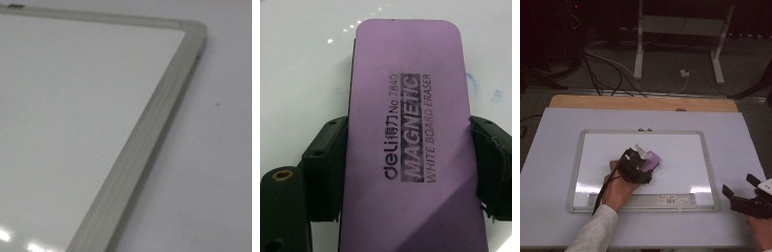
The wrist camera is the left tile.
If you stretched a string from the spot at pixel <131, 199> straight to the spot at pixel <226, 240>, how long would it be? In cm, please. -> 5.0cm
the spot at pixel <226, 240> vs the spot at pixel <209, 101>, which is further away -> The spot at pixel <209, 101>
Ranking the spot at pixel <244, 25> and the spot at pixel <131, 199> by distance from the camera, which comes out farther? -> The spot at pixel <244, 25>
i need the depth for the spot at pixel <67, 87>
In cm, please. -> 27.2cm
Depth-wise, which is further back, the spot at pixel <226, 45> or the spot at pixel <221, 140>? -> The spot at pixel <226, 45>
